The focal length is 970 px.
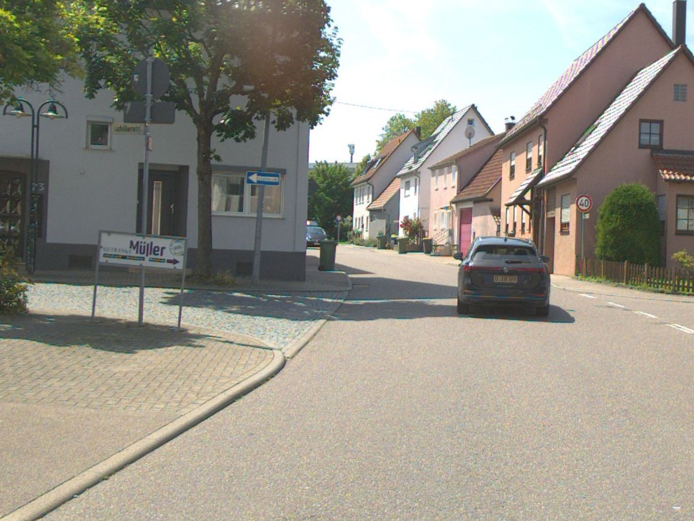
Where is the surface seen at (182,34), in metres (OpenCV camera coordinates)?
(-3.38, -4.45, 20.32)

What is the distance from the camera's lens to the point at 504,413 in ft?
27.8

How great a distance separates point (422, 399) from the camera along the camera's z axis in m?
9.36

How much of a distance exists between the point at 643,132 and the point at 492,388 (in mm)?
29391

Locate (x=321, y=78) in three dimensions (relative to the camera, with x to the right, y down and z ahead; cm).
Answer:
(-56, -379, 2122)

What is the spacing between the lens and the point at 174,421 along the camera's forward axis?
319 inches

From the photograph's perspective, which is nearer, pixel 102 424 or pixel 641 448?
pixel 641 448

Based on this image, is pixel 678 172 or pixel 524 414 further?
pixel 678 172

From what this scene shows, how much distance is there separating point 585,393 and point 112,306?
10.6m

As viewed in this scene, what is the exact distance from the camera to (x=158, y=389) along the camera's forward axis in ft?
30.7

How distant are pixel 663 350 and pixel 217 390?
695cm

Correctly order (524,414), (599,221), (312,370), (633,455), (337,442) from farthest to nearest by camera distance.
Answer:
(599,221) > (312,370) > (524,414) > (337,442) > (633,455)

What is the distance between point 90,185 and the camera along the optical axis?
24852 mm

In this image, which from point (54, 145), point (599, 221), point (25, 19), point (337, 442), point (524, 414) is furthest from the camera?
point (599, 221)

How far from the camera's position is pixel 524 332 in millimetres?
15342

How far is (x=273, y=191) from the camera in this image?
26107 mm

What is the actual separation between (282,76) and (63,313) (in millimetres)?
7591

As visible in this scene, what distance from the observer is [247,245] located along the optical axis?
2564cm

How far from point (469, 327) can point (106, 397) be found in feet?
27.5

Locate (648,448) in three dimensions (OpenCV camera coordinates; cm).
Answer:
(225, 135, 709)

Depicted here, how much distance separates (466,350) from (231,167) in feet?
44.7

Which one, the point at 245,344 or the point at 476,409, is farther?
the point at 245,344

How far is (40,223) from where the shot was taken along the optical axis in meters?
24.6
